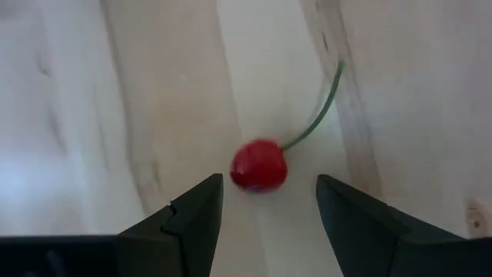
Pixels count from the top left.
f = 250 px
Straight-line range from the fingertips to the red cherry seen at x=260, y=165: 1.5 cm.
